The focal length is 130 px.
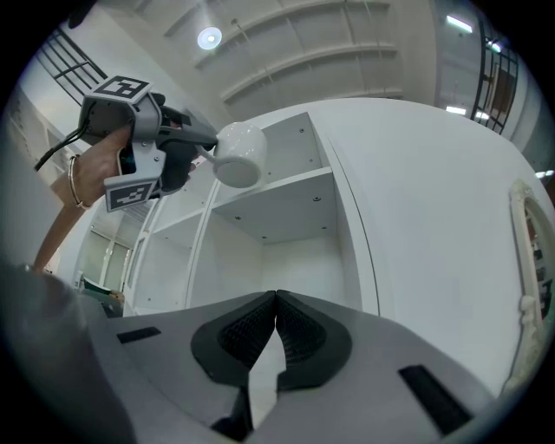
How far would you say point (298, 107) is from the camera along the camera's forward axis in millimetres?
1091

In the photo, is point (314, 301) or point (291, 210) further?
point (291, 210)

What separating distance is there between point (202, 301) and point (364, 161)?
2.221 ft

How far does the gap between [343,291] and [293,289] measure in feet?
0.46

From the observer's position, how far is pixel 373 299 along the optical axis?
9.7 cm

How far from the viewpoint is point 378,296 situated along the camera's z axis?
96 millimetres

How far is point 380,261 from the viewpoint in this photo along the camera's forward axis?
11.0cm

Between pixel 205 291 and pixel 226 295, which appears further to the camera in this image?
pixel 226 295

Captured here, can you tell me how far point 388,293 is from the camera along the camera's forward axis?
9.4cm

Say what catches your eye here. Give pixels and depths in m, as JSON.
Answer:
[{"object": "cup", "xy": [238, 154], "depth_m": 0.183}, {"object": "board", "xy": [286, 199], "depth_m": 0.245}]

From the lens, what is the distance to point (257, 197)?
24.2 cm

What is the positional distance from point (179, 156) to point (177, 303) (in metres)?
0.64

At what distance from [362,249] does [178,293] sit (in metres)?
0.72

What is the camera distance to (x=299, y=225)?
1.113 ft

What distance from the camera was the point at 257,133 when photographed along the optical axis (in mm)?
206

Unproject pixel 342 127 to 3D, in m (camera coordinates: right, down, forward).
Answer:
(0.370, -0.552, 0.609)

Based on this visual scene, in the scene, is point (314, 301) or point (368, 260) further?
point (368, 260)

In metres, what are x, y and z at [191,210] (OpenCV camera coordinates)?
(-0.473, -0.076, 0.643)
